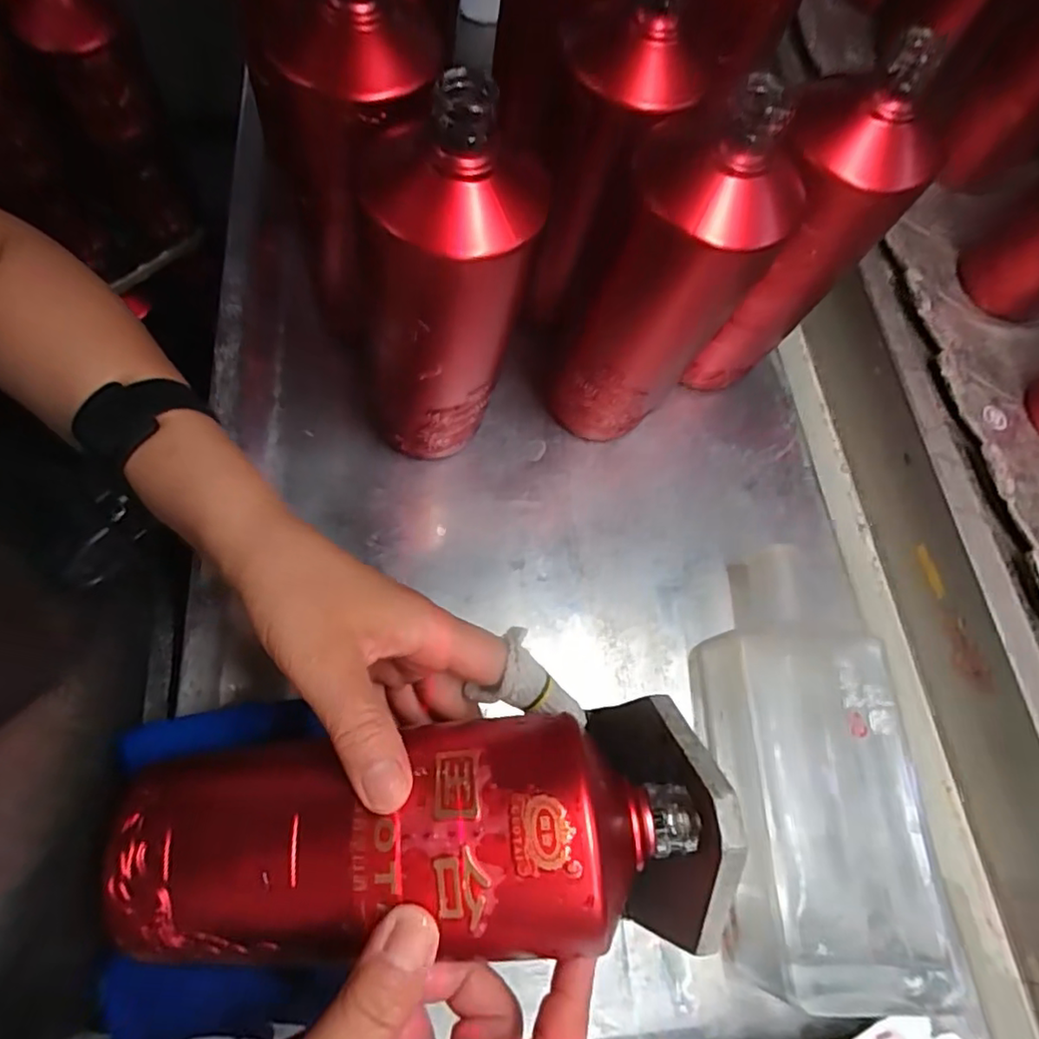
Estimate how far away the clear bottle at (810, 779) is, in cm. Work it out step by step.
Opposite edges: (752, 553), (859, 1018)
Real span ≈ 25.8 cm
Apparent span = √((859 - 752)² + (1018 - 553)²) = 477 px
Focal length ≈ 610 px
Depth = focal length · real span / apparent span = 610 · 25.8 / 477 = 33.0 cm
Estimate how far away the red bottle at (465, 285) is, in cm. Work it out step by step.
Opposite edges: (448, 69), (465, 441)
Real span ≈ 19.0 cm
Apparent span = √((465 - 448)² + (441 - 69)²) = 372 px
Depth = focal length · real span / apparent span = 610 · 19.0 / 372 = 31.2 cm
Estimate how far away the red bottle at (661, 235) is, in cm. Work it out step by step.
Opposite edges: (784, 92), (549, 408)
Real span ≈ 21.5 cm
Apparent span = √((784 - 549)² + (408 - 92)²) = 394 px
Depth = focal length · real span / apparent span = 610 · 21.5 / 394 = 33.3 cm
